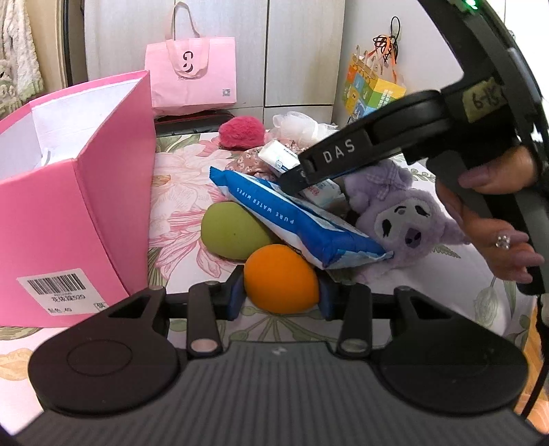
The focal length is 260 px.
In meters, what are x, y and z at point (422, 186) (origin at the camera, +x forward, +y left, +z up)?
(0.294, -0.189, 0.032)

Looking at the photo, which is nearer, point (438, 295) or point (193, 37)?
point (438, 295)

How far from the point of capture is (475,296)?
16.0 cm

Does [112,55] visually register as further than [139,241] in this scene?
Yes

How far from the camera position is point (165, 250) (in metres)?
0.185

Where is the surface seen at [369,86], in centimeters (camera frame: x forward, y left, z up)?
(70.0, -28.8, 39.3)

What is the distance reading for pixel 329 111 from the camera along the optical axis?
1149mm

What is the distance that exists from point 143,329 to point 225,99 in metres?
0.837

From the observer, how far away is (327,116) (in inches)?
45.86

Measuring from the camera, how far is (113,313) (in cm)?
6.9

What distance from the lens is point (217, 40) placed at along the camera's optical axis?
71.9 cm

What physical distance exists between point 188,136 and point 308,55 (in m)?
0.839

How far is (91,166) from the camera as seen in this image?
8.5 cm

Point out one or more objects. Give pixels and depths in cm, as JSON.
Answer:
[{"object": "orange egg-shaped sponge", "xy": [280, 283], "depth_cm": 12.0}, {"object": "floral-print bedspread", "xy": [178, 192], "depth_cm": 24.7}]

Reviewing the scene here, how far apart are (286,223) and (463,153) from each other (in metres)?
0.100

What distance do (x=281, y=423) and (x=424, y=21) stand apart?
89.9 cm

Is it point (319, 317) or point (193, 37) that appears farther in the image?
point (193, 37)

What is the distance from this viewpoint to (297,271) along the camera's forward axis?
0.122 metres
